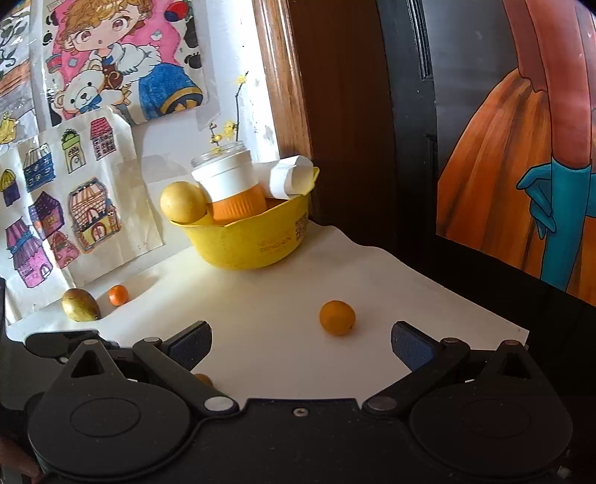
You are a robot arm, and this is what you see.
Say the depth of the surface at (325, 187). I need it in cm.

about 42.9 centimetres

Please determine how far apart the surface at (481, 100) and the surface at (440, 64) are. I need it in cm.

about 9.1 centimetres

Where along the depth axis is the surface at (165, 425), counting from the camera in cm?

about 4.3 centimetres

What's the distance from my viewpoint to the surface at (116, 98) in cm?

about 29.7 centimetres

